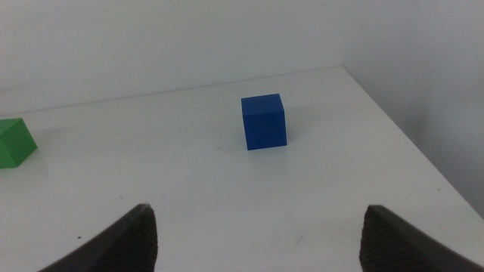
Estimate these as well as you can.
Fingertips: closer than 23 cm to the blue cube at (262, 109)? No
